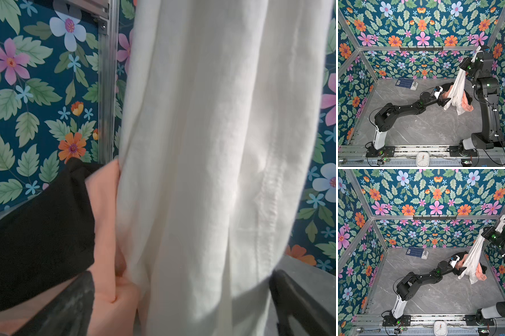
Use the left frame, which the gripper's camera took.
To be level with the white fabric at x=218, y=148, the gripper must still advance 1.6 cm.
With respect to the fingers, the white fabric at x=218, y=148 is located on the right.
